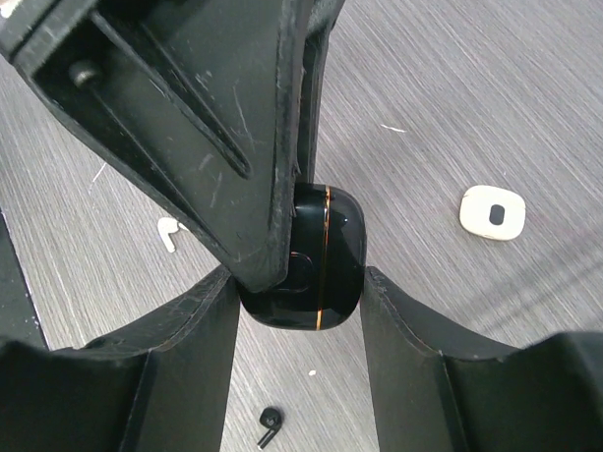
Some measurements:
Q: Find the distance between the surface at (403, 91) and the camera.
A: 0.388 metres
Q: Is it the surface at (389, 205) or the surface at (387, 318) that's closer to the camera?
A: the surface at (387, 318)
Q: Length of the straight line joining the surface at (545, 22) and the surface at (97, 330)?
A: 0.540 metres
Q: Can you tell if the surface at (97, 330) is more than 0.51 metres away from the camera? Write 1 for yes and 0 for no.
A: 0
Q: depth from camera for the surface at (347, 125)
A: 0.380 metres
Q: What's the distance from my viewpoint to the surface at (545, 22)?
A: 0.404 metres
